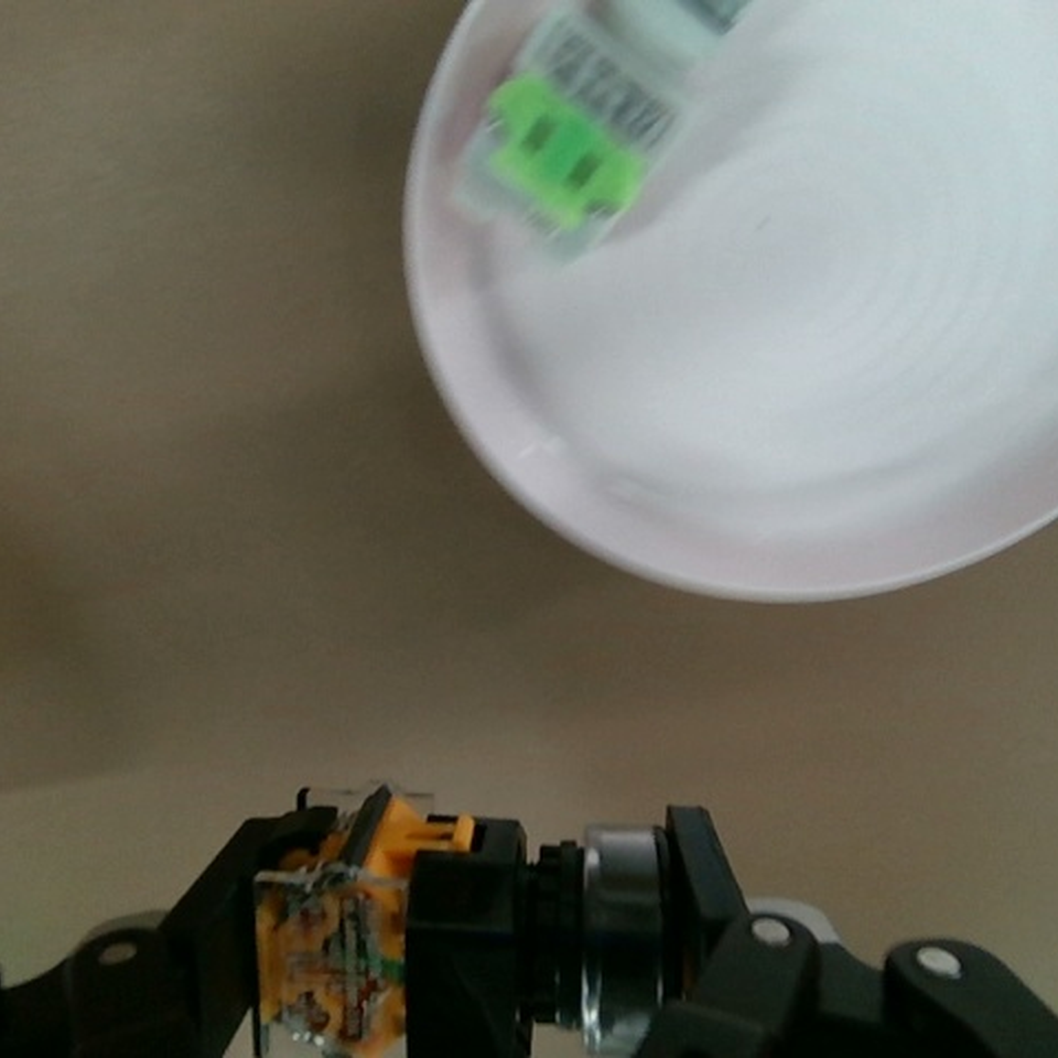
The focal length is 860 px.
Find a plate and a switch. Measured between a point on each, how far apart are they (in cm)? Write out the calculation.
Plate: pixel (878, 351), depth ~ 21.8 cm
Switch: pixel (384, 929), depth ~ 12.9 cm
Difference across the image ~ 15.4 cm
Depth difference = 21.8 - 12.9 = 8.9 cm
Straight-line distance = sqrt(difference across the image**2 + depth difference**2) = sqrt(15.4**2 + 8.9**2) = 17.8 cm
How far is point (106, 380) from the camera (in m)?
0.273
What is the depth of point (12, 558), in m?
0.330
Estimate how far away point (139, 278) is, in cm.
25.0
